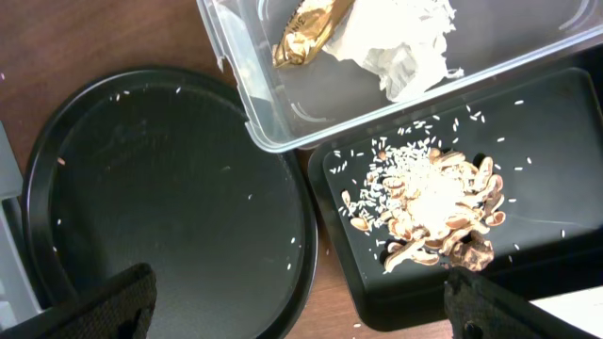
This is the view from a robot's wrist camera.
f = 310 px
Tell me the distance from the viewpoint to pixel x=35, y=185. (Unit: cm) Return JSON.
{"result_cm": 36.8}
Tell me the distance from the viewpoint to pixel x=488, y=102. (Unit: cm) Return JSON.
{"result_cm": 28.4}
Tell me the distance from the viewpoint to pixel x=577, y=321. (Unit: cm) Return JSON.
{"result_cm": 28.7}
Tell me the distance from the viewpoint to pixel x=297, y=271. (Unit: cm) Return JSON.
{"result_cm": 33.1}
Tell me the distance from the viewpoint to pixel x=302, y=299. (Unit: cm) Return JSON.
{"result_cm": 31.8}
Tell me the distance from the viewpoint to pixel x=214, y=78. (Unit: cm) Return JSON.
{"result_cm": 31.4}
